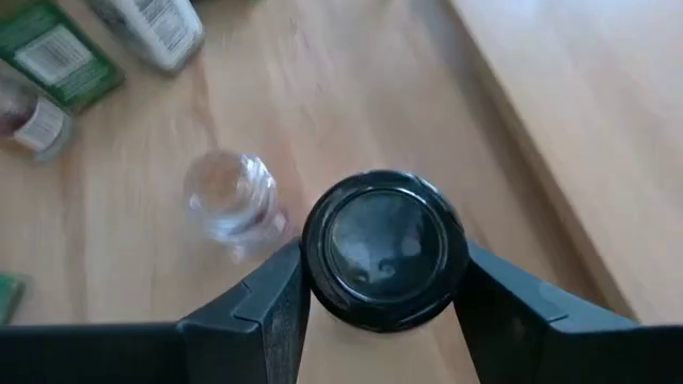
Depth reading at the glossy black round lid seen at x=385, y=245 (cm)? Reply in plain English. -> I'd estimate 8.7 centimeters.
With the gripper opened to 10 centimeters, will the glossy black round lid seen at x=385, y=245 fit between the fingers? Return a boolean. -> True
